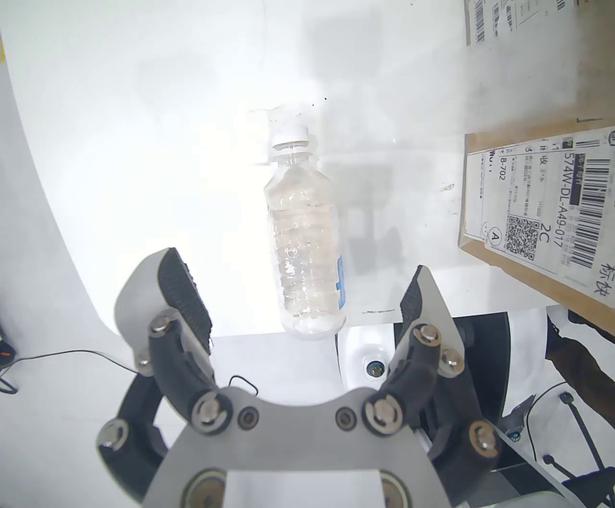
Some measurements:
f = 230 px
Give me the depth of point <365, 131>. Report lengths in millimeters. Digits only.
203

Roughly how far is the box located at <534, 217> from point <263, 62> in the actual scene (millimeters)? Digits only.
232

point <466, 117> vs the box located at <534, 217>, which is further away
point <466, 117>

